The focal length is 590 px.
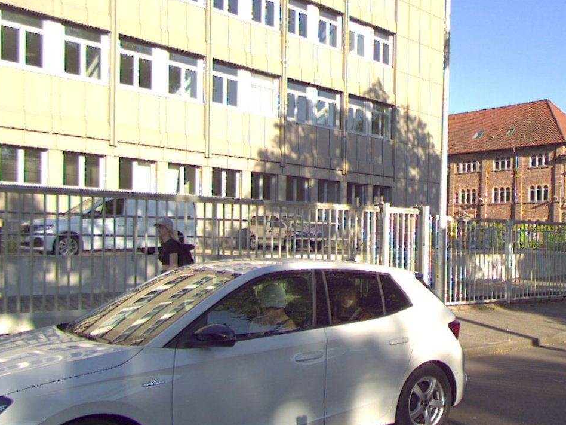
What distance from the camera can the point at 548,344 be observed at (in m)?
8.90

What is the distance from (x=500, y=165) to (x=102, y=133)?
48.6m

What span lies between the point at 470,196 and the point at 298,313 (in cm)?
6862

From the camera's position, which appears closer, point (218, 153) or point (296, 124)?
point (218, 153)

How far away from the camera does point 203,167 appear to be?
3038 cm

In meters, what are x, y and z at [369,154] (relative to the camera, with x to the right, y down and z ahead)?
(5.62, -3.56, 37.73)

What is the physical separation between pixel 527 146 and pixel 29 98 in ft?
167

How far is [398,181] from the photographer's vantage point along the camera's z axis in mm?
39202

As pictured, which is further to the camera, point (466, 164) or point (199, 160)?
point (466, 164)

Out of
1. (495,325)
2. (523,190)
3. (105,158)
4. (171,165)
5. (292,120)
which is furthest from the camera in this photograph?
(523,190)

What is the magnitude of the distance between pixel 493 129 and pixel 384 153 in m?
33.8

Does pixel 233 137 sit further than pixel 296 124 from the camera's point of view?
No

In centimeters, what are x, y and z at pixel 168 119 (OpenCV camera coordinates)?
(-532, -423, 2948)

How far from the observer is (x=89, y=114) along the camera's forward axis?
89.5 ft

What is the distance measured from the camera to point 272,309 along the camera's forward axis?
418 cm

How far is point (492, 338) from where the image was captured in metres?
8.81

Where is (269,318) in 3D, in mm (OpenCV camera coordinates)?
(-84, 711, 4164)

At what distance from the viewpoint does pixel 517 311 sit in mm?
11667

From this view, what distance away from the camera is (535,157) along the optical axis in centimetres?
6416

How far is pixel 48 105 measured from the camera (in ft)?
86.4

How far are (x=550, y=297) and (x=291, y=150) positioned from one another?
2179 centimetres

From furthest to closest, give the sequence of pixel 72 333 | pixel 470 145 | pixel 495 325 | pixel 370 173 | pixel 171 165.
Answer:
pixel 470 145 > pixel 370 173 > pixel 171 165 > pixel 495 325 > pixel 72 333

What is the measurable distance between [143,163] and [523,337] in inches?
910
